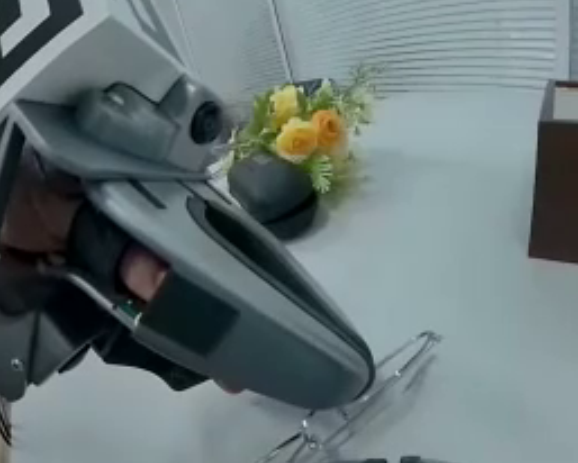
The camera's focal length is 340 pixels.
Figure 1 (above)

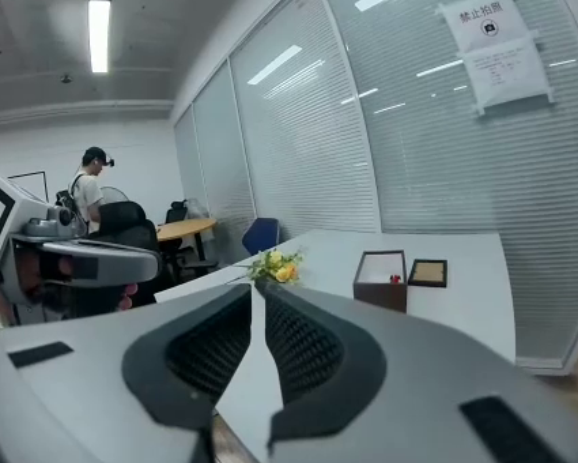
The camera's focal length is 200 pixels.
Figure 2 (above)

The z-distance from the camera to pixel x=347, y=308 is 8.5 centimetres.
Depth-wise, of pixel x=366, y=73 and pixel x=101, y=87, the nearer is pixel x=366, y=73.
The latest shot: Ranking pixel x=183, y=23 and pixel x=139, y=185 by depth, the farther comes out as pixel x=139, y=185.
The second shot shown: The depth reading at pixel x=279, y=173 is 151.3 centimetres.
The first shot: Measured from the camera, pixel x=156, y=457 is 17.2 centimetres away.
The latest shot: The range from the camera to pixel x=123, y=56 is 177.2 centimetres.
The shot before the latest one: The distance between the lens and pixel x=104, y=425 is 20.7 centimetres.
